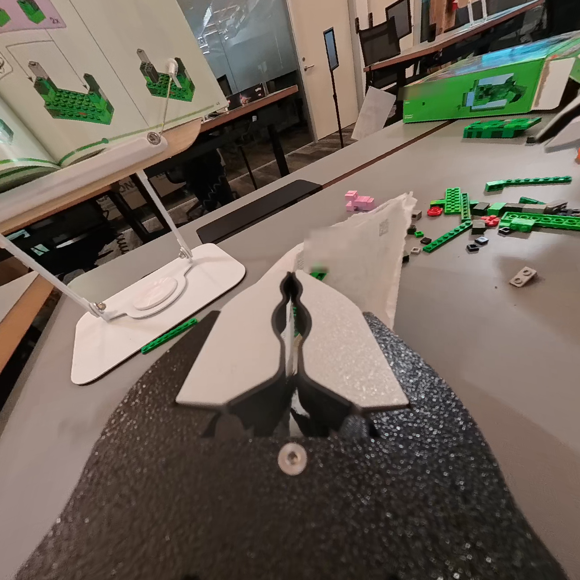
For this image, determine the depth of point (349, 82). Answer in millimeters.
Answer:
I'd say 3804 millimetres.
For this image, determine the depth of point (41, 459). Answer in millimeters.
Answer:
I'd say 202 millimetres.
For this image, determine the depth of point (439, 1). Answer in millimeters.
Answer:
I'd say 2502 millimetres.
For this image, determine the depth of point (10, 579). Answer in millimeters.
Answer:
I'd say 147 millimetres.
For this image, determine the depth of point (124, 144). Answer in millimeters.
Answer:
I'd say 237 millimetres.
